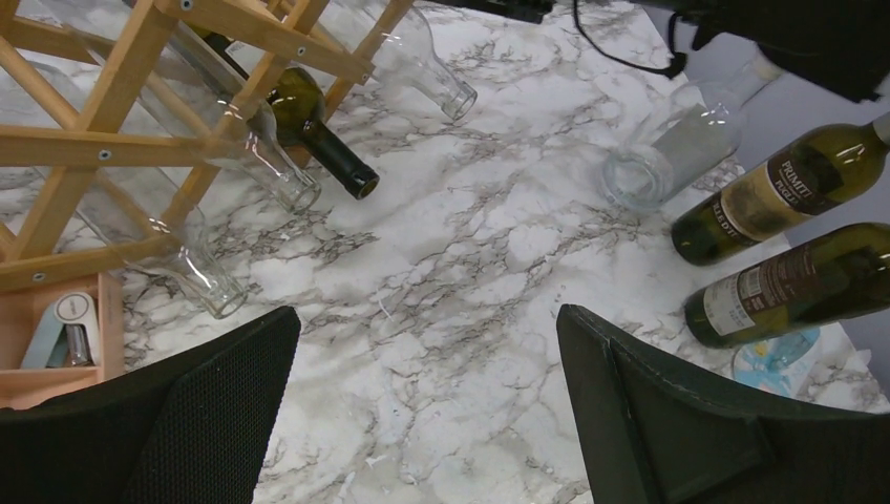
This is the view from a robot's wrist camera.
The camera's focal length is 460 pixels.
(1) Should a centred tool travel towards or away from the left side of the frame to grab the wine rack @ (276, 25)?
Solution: towards
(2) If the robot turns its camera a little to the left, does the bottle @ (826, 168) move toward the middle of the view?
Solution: no
